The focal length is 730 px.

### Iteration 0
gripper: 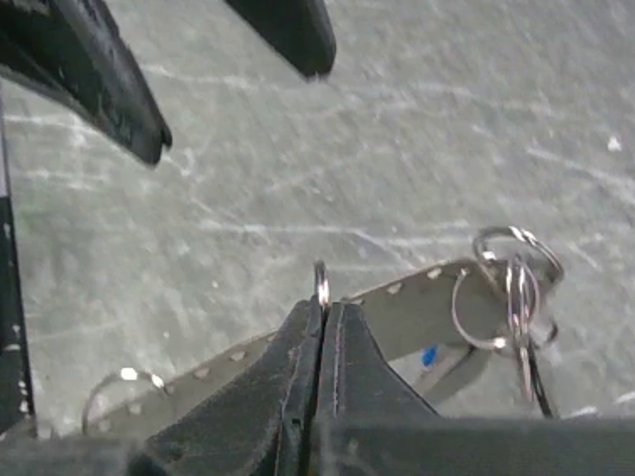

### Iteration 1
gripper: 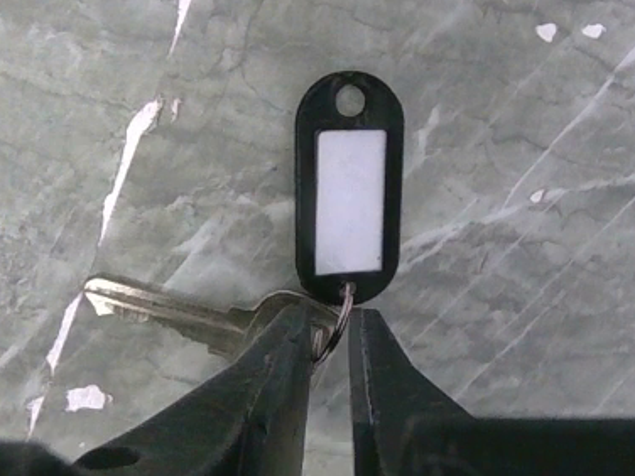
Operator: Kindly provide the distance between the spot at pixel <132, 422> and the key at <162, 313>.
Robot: 26 mm
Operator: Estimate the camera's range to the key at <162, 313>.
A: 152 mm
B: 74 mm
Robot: A
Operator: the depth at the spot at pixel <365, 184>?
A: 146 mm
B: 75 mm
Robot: A
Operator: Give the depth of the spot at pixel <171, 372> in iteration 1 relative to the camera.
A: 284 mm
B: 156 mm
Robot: B
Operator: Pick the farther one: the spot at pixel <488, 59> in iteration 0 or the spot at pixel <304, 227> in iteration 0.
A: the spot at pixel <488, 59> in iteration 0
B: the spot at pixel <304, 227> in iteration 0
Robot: A
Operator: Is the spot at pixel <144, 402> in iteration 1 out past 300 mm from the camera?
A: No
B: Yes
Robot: A
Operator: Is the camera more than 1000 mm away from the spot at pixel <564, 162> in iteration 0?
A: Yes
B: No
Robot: B
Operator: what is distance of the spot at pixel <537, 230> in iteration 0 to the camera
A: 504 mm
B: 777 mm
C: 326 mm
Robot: A
